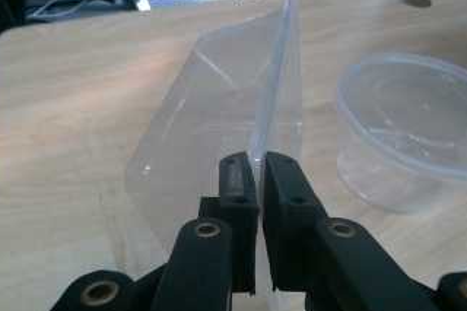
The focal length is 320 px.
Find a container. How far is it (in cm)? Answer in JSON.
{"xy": [450, 123], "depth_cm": 21.5}
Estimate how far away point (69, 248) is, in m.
0.205
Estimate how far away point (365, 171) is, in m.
0.253
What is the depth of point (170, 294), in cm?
5.4
